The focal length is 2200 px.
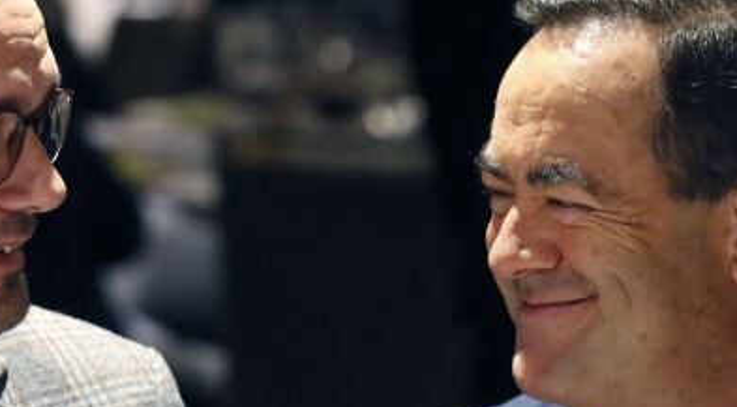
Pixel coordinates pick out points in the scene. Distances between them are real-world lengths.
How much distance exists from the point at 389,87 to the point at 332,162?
582mm

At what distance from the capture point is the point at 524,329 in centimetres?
256

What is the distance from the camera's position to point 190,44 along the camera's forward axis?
346 inches

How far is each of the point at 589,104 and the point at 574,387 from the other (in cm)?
32

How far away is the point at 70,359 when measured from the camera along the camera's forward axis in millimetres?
2716

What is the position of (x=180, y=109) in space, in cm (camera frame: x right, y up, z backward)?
(-63, 31, -733)

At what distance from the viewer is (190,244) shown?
20.6 feet

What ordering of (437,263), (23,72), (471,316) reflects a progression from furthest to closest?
(437,263), (471,316), (23,72)

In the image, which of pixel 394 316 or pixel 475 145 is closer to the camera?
pixel 475 145

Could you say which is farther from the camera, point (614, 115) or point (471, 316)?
point (471, 316)

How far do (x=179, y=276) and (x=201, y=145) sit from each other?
2.75 ft

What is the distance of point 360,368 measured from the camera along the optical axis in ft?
18.2

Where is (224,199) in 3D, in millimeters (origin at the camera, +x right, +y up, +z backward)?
(-377, 10, -5735)

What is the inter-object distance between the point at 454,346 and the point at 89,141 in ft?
4.96

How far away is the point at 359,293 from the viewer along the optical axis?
5563 mm

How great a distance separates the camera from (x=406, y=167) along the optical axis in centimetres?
560

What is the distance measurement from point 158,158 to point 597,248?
442 cm

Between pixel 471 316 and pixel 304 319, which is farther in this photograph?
pixel 304 319

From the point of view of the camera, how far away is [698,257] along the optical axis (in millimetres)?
2564

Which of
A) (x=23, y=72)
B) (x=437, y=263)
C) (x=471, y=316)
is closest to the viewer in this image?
(x=23, y=72)

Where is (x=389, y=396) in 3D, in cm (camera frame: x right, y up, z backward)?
(5, -48, -551)

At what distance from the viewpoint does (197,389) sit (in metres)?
6.09

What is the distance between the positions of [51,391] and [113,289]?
3.66m
